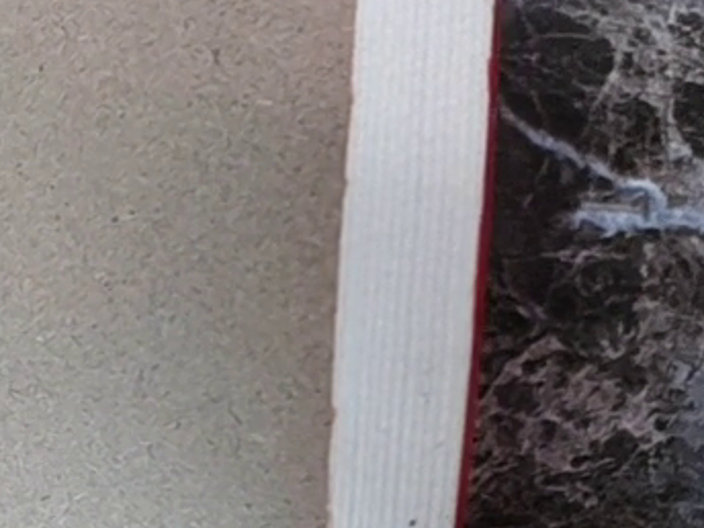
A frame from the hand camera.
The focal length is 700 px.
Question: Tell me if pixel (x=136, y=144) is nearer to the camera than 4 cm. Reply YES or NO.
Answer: NO

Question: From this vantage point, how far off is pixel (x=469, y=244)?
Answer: Approx. 8.9 cm

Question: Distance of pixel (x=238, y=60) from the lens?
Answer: Approx. 10.1 cm

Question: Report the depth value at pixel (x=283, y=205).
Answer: Approx. 10.0 cm

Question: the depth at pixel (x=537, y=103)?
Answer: Approx. 9.2 cm

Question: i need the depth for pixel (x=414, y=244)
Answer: Approx. 9.0 cm

